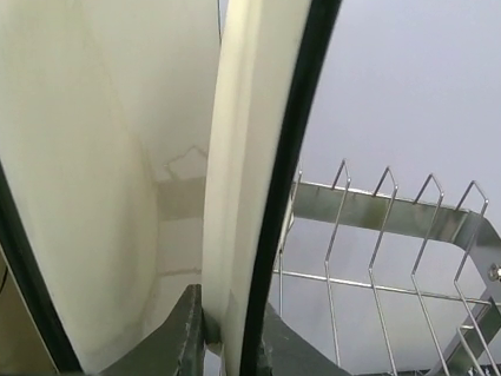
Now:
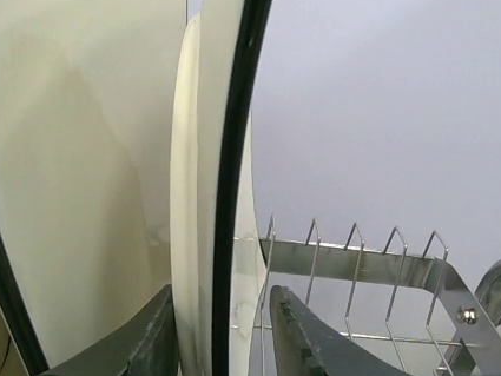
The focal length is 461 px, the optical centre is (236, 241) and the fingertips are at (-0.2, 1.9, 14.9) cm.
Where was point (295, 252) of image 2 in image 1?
[318, 196]
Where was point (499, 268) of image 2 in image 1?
out of view
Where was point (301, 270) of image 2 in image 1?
[324, 216]
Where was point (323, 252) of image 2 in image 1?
[350, 198]
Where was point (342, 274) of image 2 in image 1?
[371, 221]
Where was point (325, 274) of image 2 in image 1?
[351, 222]
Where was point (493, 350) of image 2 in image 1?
out of view
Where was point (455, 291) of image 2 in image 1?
[489, 248]
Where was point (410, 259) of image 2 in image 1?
[446, 210]
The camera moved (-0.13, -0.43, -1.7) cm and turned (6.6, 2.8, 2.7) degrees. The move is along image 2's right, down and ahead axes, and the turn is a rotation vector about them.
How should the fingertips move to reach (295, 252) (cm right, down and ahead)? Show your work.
Match in image 1: (318, 196)
Lens distortion: small
Corrected for the turn = (318, 196) rotated by (-6.6, -2.8, -2.7) degrees = (294, 246)
Disparity in y = 246 - 252 = -6 px, too small to triangulate
Depth ≈ 34.2 cm
Right of the camera = (x - centre x) × depth / focal length = (295 - 236) × 34.2 / 461 = 4.4 cm
Down from the camera = (y - centre y) × depth / focal length = (252 - 241) × 34.2 / 461 = 0.8 cm
From the fingertips = (right, down, depth) - fingertips = (4.4, 0.8, 34.2) - (-0.2, 1.9, 14.9) = (4.6, -1.1, 19.3) cm
Between the fingers? no
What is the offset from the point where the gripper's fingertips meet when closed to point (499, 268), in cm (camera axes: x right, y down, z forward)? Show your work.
Match in image 1: out of view, so can't triangulate
Depth ≈ 28.9 cm
Right of the camera ≈ 16.7 cm
Down from the camera ≈ 1.7 cm
From the fingertips = (right, down, depth) - fingertips = (16.7, 1.7, 28.9) - (-0.2, 1.9, 14.9) = (16.9, -0.2, 14.0) cm
Between the fingers? no
